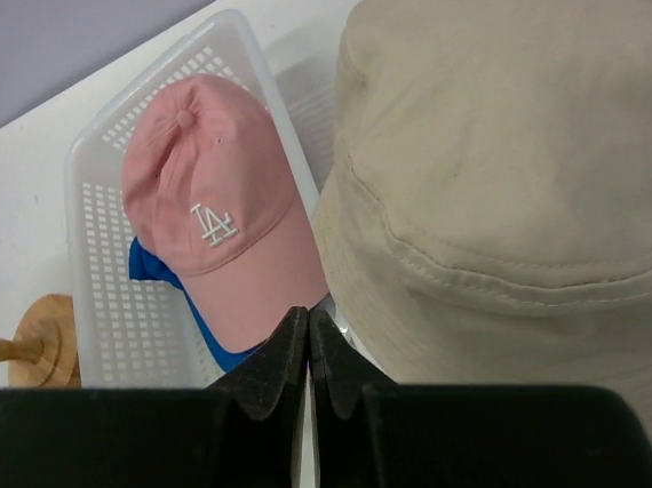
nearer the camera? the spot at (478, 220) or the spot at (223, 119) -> The spot at (478, 220), by the look of it.
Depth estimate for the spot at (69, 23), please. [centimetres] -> Approximately 62.3 cm.
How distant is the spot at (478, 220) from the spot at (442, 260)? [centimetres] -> They're about 1.5 cm apart.
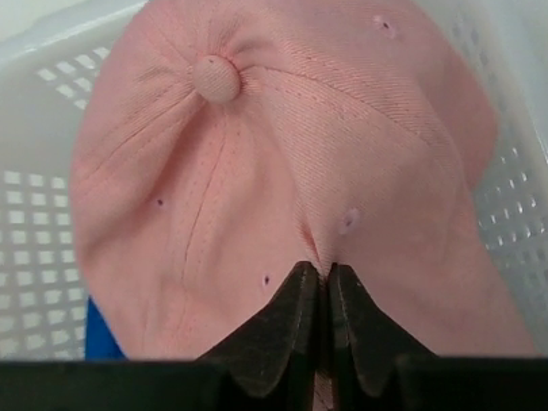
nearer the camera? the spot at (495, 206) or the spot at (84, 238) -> The spot at (84, 238), by the look of it.
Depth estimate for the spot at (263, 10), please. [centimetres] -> Approximately 14.7 cm.
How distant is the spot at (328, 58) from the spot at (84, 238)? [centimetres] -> They're about 11.8 cm apart.
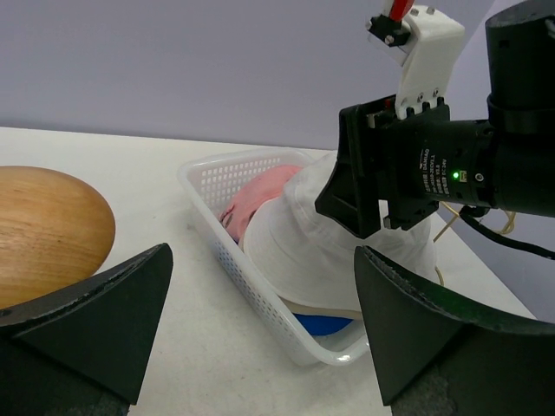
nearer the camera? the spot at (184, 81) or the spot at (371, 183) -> The spot at (371, 183), by the look of it.
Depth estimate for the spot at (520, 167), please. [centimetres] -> Approximately 18.0 cm.
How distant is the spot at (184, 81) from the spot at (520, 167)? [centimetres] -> They're about 60.1 cm apart.
